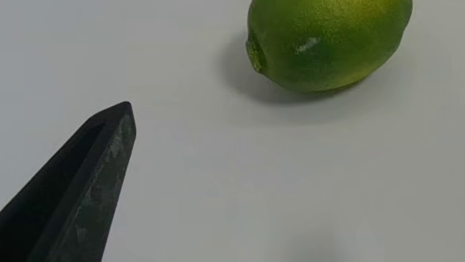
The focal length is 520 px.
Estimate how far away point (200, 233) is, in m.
0.248
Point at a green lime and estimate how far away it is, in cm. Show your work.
Position in the image: (330, 23)
Edge pixels: (247, 22), (407, 22)
Size in pixels = 407 - 247 = 160 px
Actual size ≈ 8.3 cm
Distance = focal length · actual size / size in pixels = 520 · 8.3 / 160 = 27.0 cm
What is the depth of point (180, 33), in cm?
33.4
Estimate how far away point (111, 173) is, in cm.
10.8
